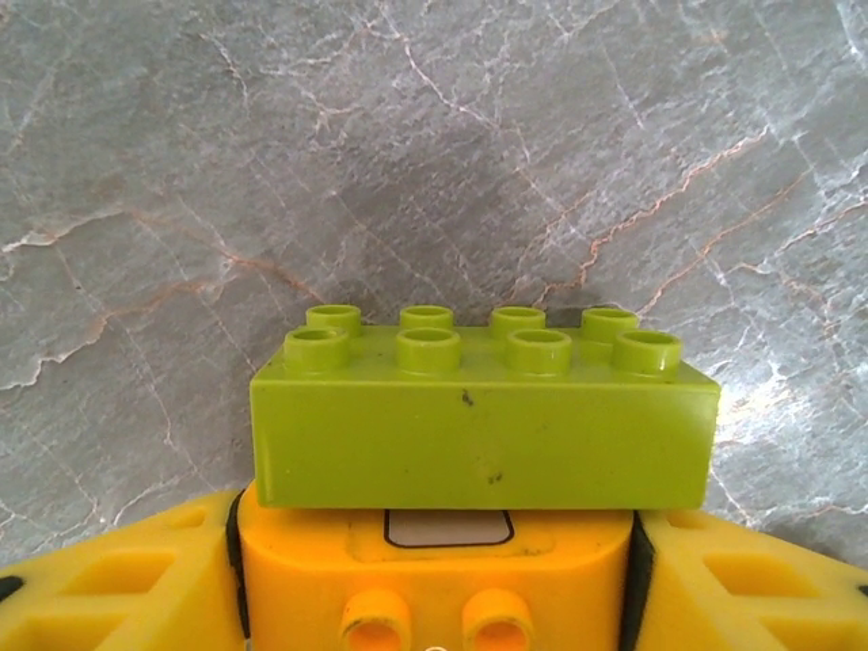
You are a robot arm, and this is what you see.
1. Is the orange lego seen at 434,568 more than 5.9 centimetres distant from the gripper fingertips along a straight line?
A) Yes B) No
B
2. For reaching the green lego seen at 484,429, does the orange lego seen at 434,568 go up or down in the picture?
A) down B) up
B
